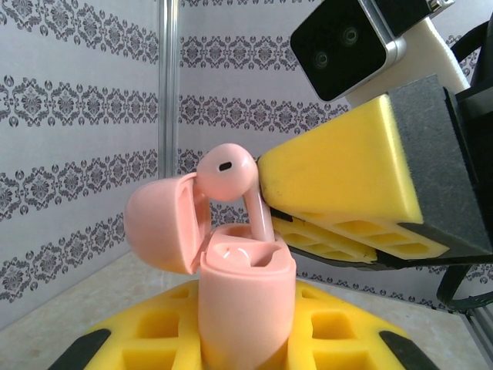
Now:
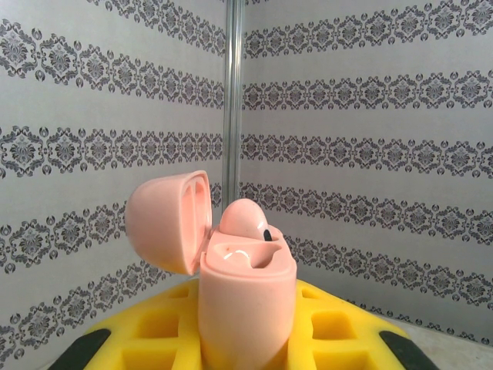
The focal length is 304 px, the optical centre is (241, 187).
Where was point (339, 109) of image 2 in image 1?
[285, 70]
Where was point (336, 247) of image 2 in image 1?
hidden
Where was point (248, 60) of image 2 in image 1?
[187, 8]
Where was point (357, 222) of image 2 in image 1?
hidden
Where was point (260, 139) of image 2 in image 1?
[201, 101]
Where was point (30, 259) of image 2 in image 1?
out of view
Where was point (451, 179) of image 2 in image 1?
hidden
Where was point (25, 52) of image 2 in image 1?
out of view
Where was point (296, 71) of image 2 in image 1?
[241, 25]
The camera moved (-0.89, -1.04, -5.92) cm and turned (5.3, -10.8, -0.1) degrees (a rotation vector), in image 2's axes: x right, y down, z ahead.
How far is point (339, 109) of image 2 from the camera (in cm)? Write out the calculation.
Same point in image 1: (285, 70)
Lens distortion: small
Corrected for the turn = (285, 70) rotated by (-5.3, 10.8, 0.1) degrees = (344, 97)
Shift in y = 97 − 109 = -12 px
Pixels from centre = 97 − 187 = -90 px
Depth = (focal length × move down − pixels from centre × move ahead) / shift = (304 × (-1.04) − (-90) × (-5.92)) / (-12) = (-316.16 − 532.8) / (-12) = -848.96 / (-12) = 70.7 cm
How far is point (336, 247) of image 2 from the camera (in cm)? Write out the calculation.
Same point in image 1: hidden, so can't triangulate
Estimated depth ≈ 75.6 cm
